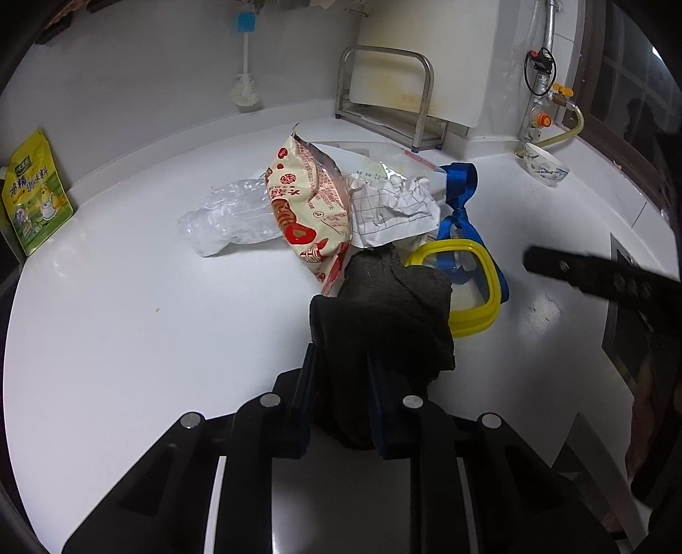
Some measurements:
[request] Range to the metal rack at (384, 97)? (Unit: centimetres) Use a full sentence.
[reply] The metal rack at (384, 97) is at a depth of 36.3 cm.
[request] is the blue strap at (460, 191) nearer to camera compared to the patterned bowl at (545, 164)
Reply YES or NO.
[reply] YES
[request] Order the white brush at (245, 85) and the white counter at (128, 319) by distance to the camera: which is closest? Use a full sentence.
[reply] In the comparison between the white brush at (245, 85) and the white counter at (128, 319), the closer to the camera is the white counter.
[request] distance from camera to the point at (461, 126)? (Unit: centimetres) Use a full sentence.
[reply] Along the camera's viewing axis, the point at (461, 126) is 36.2 cm out.
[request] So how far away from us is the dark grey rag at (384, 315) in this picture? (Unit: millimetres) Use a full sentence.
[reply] From the viewpoint of this photo, the dark grey rag at (384, 315) is 121 mm away.
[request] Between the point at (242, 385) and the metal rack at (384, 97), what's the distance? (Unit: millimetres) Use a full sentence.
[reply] The segment joining the point at (242, 385) and the metal rack at (384, 97) has a length of 465 mm.
